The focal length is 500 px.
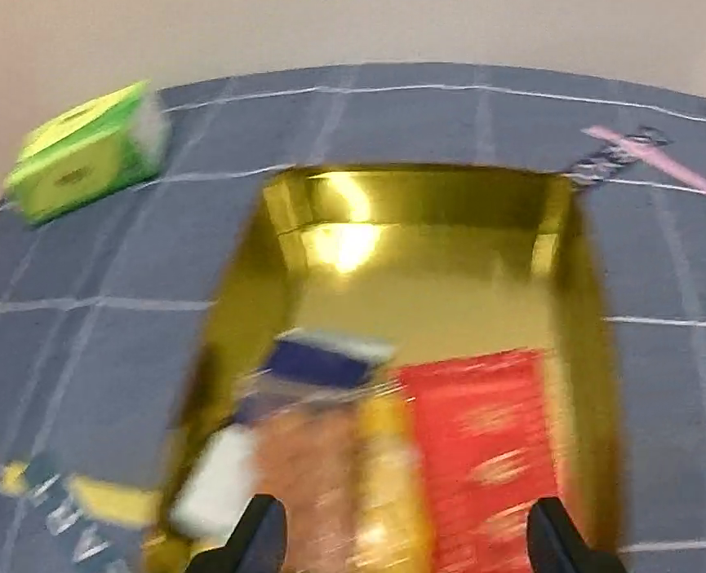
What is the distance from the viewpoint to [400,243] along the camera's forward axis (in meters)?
0.302

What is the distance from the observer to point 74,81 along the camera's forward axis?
52.5 centimetres

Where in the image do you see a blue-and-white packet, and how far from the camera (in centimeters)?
[324, 362], 23.7 centimeters

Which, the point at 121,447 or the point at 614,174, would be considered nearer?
the point at 121,447

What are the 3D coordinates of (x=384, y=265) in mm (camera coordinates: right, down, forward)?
(18, -12, 292)

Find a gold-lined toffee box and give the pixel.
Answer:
[569, 264]

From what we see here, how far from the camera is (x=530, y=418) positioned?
0.559 feet

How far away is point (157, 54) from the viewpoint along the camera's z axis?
493mm

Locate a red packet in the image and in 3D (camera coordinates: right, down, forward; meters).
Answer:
(479, 451), at (0.044, 0.057, 0.164)

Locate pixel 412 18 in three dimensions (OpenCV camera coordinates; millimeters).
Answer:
(49, -261, 430)

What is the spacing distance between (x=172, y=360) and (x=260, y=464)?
0.122 metres

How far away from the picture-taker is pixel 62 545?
0.207m

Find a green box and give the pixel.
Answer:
[87,158]

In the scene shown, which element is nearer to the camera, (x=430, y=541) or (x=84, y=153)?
(x=430, y=541)

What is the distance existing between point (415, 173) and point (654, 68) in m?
0.326

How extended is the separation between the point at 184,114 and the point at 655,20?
0.463 metres

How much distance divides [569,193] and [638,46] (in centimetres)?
27.8

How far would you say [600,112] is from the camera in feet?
1.253

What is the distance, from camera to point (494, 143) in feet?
1.185

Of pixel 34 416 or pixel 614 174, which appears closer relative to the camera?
pixel 34 416

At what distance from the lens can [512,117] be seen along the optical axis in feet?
1.258
